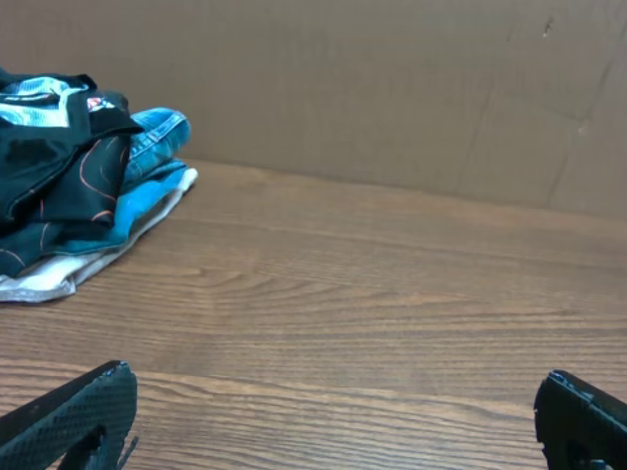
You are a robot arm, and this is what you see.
1. Quick one: lateral offset from the jaws to the black cloth located at (20, 182)? Give it in cm. A rough figure will do.
24 to the left
2. How far to go forward till I'm level with the black cloth located at (20, 182)? Give it in cm. A rough figure will do. Digits only.
23
